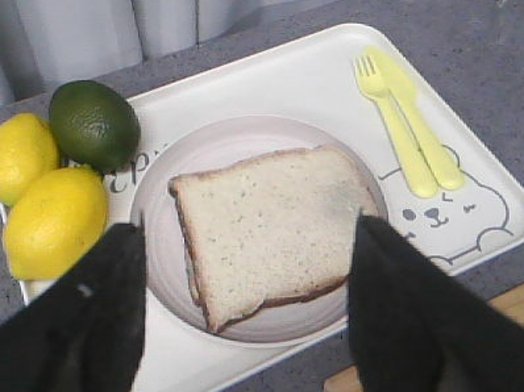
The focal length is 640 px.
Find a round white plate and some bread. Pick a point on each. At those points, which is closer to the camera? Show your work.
Round white plate: at (232, 140), depth: about 55.2 cm
Bread: at (270, 219), depth: about 45.7 cm
Compare the depths: 45.7 < 55.2
Answer: bread
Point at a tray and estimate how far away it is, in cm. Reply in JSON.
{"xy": [460, 228], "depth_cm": 50.1}
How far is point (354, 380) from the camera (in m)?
0.417
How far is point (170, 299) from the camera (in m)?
0.470
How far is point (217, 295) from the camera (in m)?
0.428
